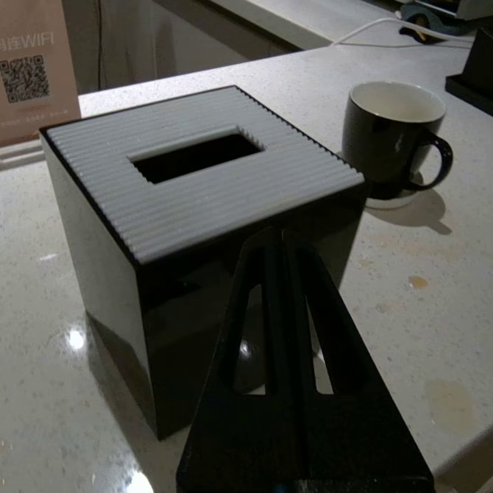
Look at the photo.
To fit around the cup seen at (x=378, y=98), the fingers should spread 8.5 centimetres.
The range from the camera to the cup seen at (x=378, y=98) is 48.3 centimetres.
